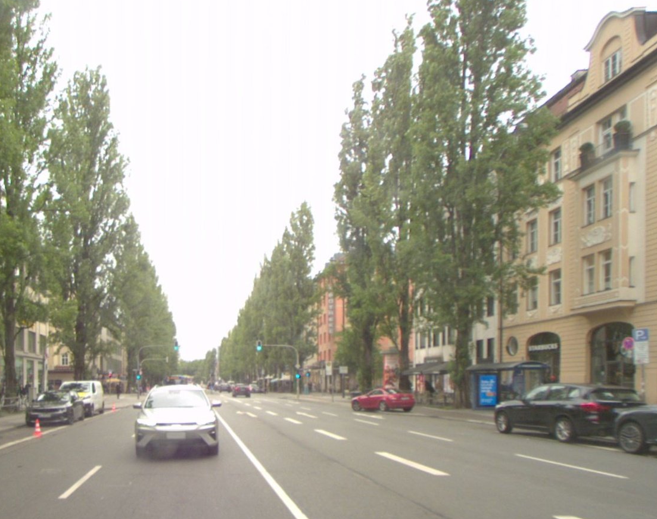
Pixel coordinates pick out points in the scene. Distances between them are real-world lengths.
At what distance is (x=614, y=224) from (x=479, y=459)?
2627 centimetres

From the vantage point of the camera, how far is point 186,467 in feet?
31.4

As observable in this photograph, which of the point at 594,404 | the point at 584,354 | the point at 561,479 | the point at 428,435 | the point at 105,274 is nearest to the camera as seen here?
the point at 561,479

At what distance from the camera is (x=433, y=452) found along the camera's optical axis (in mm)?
12812

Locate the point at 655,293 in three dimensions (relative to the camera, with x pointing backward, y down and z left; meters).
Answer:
(-32.86, 2.22, -15.79)

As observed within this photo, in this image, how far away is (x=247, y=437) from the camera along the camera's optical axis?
15113 millimetres

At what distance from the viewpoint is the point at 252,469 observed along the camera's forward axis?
9284 millimetres

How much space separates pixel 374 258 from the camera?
49.0 metres

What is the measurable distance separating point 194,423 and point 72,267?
36.9 m

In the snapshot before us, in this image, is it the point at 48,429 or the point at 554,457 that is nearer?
the point at 554,457

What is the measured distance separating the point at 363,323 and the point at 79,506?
43.8m

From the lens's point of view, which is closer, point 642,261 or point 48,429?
point 48,429

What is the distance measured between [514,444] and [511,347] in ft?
99.9

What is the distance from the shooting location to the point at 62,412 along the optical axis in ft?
61.3

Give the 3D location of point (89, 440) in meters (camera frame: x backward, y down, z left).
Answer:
(-14.37, 5.18, 7.06)

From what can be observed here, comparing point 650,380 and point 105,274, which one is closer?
point 650,380

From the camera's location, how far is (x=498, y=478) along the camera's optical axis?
31.6 feet

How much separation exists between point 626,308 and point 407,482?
94.8 ft

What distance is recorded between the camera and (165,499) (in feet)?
22.8

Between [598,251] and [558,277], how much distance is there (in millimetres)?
5409

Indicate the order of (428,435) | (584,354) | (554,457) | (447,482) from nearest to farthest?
1. (447,482)
2. (554,457)
3. (428,435)
4. (584,354)

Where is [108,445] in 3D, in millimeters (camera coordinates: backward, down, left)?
(-13209, 4865, 5911)

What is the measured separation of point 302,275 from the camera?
8121 cm
